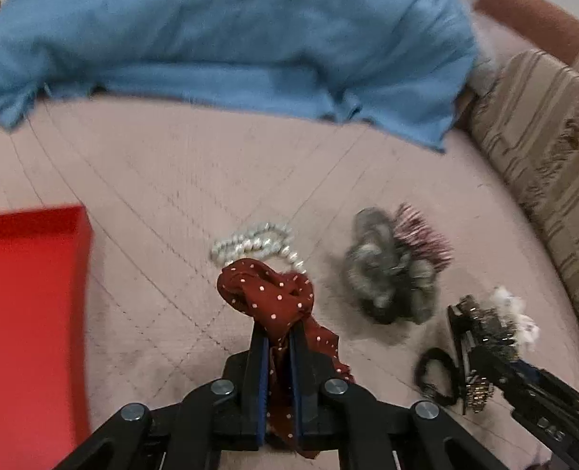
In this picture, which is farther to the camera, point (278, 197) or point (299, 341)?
point (278, 197)

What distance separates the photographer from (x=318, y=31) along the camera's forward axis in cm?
36.9

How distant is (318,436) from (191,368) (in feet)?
0.474

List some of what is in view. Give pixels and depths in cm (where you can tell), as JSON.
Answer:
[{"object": "rust-brown bolster", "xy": [534, 10]}, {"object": "red scrunchie", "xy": [267, 288], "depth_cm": 11.5}]

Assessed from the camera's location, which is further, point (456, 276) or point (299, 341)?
point (456, 276)

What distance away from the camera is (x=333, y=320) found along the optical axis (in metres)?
0.233

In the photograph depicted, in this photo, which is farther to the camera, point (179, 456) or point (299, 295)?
point (299, 295)

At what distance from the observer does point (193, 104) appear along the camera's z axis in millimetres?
372

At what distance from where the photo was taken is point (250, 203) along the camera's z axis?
0.285 metres

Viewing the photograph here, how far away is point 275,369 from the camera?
4.17 inches

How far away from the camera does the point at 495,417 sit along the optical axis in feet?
0.656

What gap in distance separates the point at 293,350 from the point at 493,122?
71.8cm

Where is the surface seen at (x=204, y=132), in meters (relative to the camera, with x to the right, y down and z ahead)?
(-0.104, -0.128, 0.335)

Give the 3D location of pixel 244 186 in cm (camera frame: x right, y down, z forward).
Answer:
(-4.6, -5.0, 29.6)

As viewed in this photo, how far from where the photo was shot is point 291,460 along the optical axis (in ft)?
0.505

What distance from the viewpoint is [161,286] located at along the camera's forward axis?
208 millimetres

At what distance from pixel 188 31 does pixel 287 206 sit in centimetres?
30.7

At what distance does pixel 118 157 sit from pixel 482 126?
73.8cm
